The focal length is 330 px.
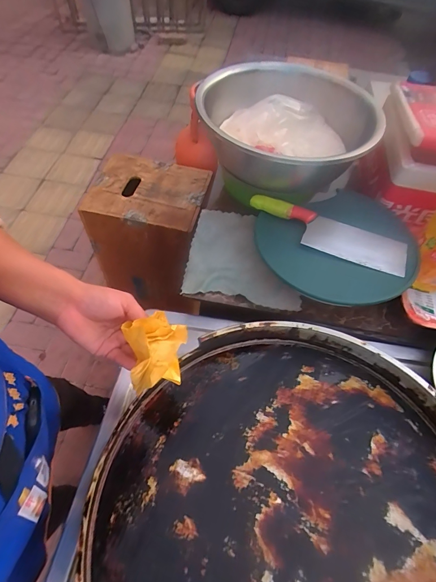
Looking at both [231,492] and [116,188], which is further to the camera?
[116,188]

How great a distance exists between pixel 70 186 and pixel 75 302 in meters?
1.686

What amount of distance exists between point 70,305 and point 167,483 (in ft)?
0.948

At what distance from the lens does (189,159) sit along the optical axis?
131.5 centimetres

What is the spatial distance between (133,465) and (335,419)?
0.314 metres

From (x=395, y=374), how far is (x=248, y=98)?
0.737 metres

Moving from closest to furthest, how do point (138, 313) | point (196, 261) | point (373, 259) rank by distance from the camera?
point (138, 313)
point (373, 259)
point (196, 261)

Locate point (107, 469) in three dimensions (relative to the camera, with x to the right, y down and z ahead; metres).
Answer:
(-0.158, 0.253, 0.473)

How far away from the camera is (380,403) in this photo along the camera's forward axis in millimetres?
537

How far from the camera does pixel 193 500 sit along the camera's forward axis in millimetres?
458

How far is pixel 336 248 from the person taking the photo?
0.613 m

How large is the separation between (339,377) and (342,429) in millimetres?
86

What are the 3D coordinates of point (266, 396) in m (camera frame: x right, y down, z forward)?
(0.078, 0.171, 0.541)

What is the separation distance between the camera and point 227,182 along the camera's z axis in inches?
29.70

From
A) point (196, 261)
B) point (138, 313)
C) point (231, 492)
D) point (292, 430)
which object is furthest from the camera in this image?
point (196, 261)

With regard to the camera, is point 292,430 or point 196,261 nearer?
point 292,430

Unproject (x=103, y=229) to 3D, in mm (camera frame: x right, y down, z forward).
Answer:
(-314, -169, 909)

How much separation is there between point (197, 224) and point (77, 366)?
878 mm

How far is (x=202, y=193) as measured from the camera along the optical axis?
0.898 metres

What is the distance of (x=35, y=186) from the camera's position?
1835mm

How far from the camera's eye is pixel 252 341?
0.588m

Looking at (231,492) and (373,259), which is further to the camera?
(373,259)

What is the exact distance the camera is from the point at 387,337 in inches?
25.28
